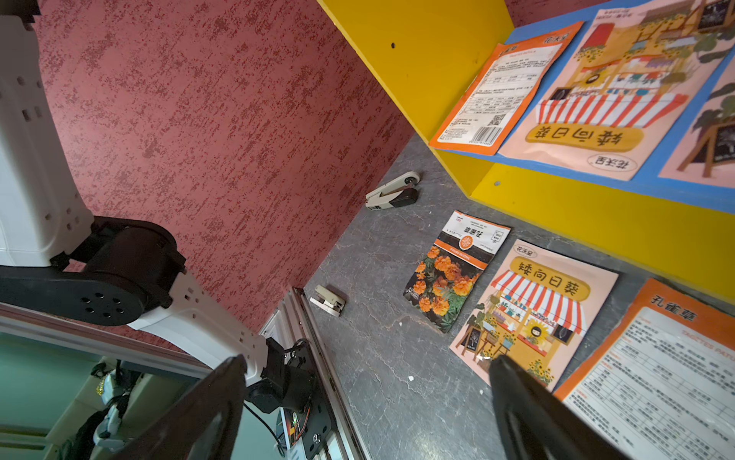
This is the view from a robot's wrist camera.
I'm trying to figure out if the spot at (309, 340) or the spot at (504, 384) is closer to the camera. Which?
spot at (504, 384)
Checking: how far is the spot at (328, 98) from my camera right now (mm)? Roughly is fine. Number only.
664
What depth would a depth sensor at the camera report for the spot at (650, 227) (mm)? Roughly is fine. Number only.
270
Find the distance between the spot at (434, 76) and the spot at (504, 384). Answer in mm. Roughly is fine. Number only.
364
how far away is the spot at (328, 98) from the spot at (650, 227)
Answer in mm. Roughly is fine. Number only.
634
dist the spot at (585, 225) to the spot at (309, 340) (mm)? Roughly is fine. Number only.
539
